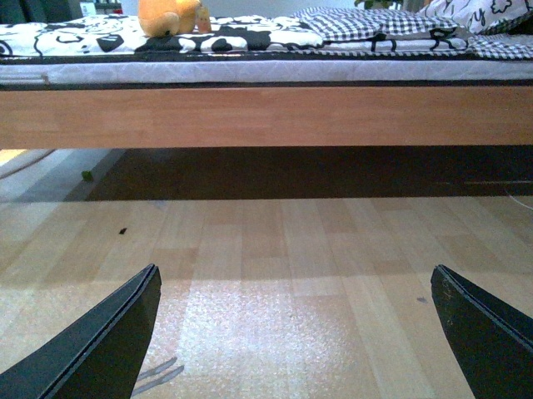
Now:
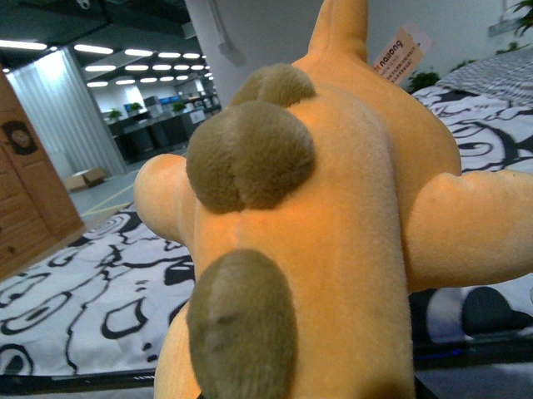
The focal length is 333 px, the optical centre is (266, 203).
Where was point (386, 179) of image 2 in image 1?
out of view
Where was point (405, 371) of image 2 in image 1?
on the gripper
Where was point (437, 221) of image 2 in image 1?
out of view
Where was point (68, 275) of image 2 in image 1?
out of view
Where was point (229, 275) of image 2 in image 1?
out of view
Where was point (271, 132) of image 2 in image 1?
moved
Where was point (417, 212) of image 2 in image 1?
out of view
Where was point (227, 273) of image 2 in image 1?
out of view
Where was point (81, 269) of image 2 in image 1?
out of view
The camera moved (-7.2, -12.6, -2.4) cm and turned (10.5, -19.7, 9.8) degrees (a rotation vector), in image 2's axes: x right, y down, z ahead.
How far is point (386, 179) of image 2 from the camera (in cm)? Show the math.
In image 1: out of view, so can't triangulate
Estimated depth ≈ 8.6 cm
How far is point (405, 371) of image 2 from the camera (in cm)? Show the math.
In image 1: it moves with the camera, so can't triangulate
Estimated depth ≈ 6.4 cm
